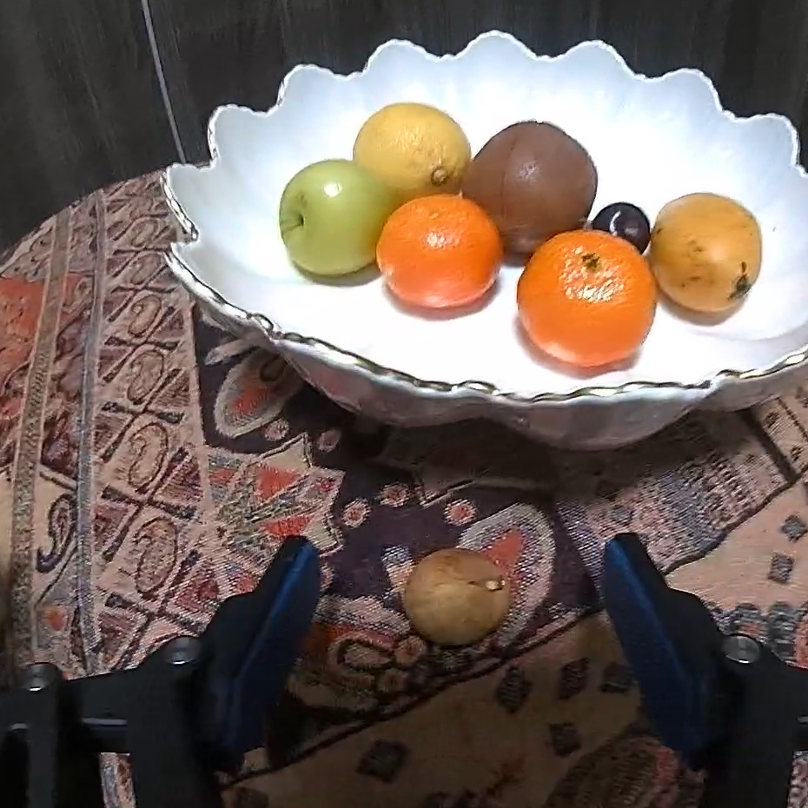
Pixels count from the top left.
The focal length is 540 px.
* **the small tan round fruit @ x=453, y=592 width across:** 2.6 cm
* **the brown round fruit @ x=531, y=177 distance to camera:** 19.7 cm
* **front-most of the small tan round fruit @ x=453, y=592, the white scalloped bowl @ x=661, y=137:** the small tan round fruit
